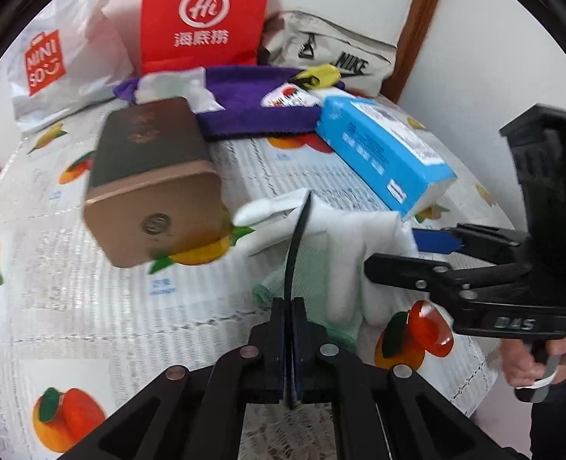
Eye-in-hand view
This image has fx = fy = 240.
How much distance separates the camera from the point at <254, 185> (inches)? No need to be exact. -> 8 in.
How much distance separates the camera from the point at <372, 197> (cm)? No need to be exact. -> 23 cm.
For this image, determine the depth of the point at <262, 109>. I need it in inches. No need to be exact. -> 9 in.
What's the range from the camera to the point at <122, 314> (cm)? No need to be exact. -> 11 cm.
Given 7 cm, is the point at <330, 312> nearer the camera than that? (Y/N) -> N.
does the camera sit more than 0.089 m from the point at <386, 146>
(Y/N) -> Y.
